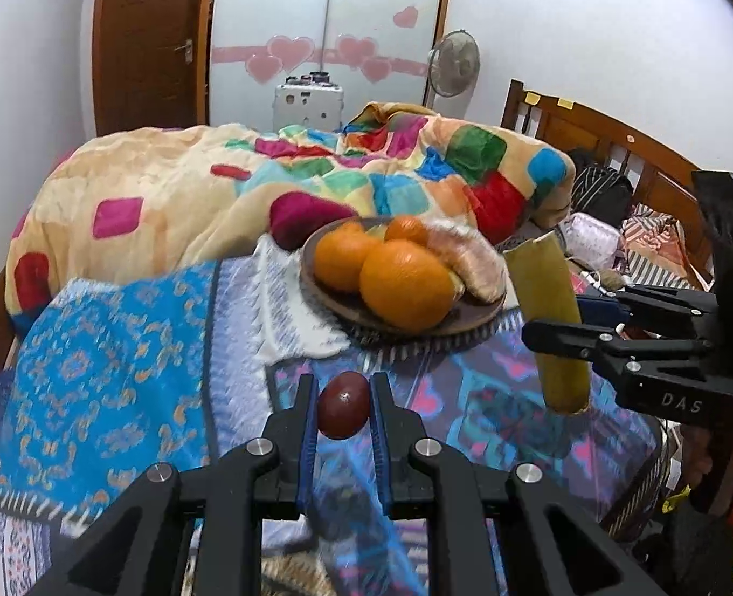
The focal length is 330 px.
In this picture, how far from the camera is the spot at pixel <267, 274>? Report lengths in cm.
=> Approx. 28.3 centimetres.
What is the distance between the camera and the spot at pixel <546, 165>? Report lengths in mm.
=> Approx. 597 millimetres.
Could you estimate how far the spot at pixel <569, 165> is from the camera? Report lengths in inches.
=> Approx. 23.7 inches.
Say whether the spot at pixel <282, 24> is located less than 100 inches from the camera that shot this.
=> Yes.
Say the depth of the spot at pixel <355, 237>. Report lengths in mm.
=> Approx. 265 millimetres.
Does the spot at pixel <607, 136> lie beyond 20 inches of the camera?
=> Yes.
